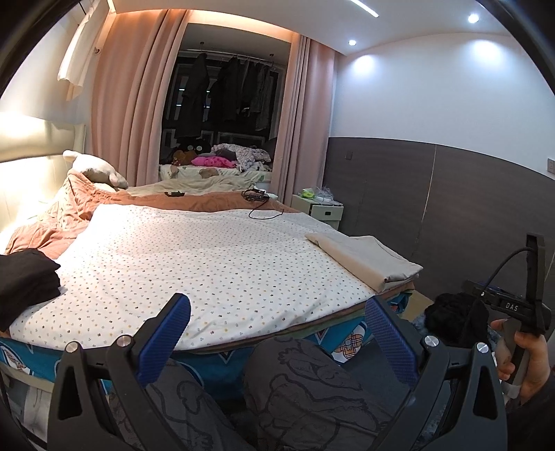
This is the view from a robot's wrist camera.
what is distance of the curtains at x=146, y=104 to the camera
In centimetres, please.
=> roughly 134 centimetres
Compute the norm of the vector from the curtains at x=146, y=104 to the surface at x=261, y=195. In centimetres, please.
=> roughly 134 centimetres
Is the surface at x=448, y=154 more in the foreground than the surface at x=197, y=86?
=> yes
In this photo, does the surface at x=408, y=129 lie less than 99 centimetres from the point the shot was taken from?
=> no
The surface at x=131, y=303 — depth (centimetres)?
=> roughly 42 centimetres
